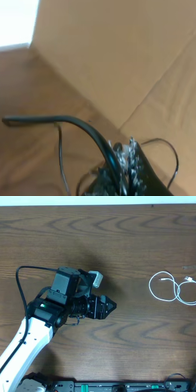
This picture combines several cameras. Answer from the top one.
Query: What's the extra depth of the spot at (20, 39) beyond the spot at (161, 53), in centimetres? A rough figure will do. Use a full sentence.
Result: The offset in depth of the spot at (20, 39) relative to the spot at (161, 53) is 20 cm.
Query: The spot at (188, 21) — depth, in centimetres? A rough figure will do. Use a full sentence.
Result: The range from the camera to the spot at (188, 21) is 32 cm.
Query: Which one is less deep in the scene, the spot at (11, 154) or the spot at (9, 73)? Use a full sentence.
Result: Looking at the spot at (11, 154) and the spot at (9, 73), the camera sits closer to the spot at (11, 154).
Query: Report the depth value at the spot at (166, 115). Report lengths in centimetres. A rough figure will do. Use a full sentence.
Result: The distance between the lens and the spot at (166, 115) is 43 cm.
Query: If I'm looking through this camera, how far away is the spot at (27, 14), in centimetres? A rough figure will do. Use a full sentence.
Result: The spot at (27, 14) is at a depth of 54 cm.
